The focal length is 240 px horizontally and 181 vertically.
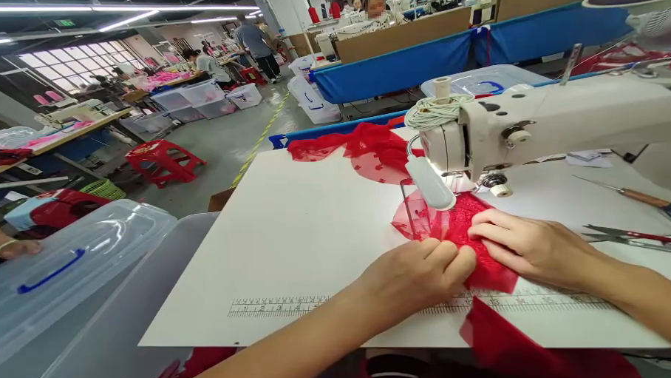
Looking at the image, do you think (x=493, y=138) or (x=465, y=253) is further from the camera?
(x=465, y=253)

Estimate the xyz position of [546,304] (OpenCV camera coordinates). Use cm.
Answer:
(21.9, 15.6, 25.5)

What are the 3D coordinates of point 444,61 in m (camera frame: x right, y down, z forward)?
(0.730, -1.137, 1.395)

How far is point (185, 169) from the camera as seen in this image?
7.358 feet

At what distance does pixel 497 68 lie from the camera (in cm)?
97.9

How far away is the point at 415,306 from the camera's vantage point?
0.769 feet

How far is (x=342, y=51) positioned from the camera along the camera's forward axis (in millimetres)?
1242

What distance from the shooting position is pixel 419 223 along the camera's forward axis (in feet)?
1.152

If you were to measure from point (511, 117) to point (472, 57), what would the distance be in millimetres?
1855

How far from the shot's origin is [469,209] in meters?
0.342

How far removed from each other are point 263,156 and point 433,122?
55.7 cm

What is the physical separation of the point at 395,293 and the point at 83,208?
9.814ft

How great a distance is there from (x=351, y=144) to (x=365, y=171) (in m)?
0.134

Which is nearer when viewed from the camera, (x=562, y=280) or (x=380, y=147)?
(x=562, y=280)

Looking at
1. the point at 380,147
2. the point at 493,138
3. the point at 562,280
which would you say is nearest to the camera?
the point at 493,138

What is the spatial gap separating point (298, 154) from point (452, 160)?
47.3 cm

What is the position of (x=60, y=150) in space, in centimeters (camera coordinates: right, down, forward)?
(-287.4, -56.6, 257.7)

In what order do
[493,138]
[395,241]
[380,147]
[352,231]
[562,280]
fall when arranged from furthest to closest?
1. [380,147]
2. [352,231]
3. [395,241]
4. [562,280]
5. [493,138]

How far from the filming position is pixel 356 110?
6.732ft

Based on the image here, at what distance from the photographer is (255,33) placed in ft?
12.838

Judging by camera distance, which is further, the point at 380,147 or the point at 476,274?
the point at 380,147

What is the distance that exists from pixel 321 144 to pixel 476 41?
157.8cm

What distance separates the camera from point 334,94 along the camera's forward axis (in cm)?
155.6
